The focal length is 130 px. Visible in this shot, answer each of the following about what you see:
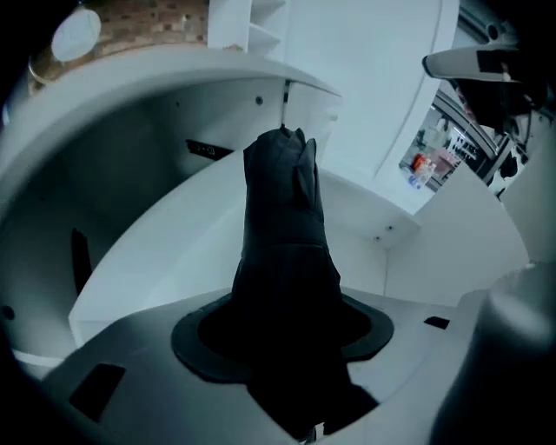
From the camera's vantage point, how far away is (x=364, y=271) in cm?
80.3

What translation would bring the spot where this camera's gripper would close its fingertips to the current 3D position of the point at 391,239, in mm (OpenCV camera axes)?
(915, 89, 784)

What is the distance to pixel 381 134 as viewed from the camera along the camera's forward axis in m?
0.49

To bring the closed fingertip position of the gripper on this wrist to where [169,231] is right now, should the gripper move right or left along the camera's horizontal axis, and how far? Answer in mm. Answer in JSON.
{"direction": "left", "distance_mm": 146}

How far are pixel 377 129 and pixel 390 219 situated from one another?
62.1 centimetres

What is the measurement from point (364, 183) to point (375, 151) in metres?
0.20

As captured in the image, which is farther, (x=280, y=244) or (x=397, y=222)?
(x=397, y=222)

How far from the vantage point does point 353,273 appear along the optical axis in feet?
2.56

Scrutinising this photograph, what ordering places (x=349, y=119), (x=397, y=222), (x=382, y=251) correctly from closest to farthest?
1. (x=349, y=119)
2. (x=397, y=222)
3. (x=382, y=251)

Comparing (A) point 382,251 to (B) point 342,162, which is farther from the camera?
(A) point 382,251

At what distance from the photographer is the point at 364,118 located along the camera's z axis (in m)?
0.47

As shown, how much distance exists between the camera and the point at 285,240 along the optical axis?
9.6 centimetres

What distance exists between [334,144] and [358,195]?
1.156ft

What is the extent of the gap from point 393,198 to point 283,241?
0.97 m

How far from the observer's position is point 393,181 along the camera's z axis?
2.083 ft

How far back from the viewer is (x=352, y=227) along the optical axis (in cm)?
91.7

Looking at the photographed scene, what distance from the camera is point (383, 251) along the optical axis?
3.031ft

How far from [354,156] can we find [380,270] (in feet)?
2.82

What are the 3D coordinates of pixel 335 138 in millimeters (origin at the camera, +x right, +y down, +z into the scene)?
(290, -436, 586)

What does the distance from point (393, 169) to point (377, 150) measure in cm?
16.3

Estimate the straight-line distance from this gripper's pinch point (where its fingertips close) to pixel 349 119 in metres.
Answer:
0.75

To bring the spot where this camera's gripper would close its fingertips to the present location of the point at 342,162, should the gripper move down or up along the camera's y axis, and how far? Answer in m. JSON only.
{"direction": "up", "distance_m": 0.393}

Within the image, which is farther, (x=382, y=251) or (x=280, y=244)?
(x=382, y=251)

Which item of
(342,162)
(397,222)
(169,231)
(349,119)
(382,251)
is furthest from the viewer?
(382,251)

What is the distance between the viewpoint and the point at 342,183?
736 mm

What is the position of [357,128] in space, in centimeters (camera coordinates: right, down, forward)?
(38.4, -46.8, 51.3)

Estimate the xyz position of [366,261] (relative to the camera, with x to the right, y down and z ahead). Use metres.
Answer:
(0.632, 0.286, 0.843)
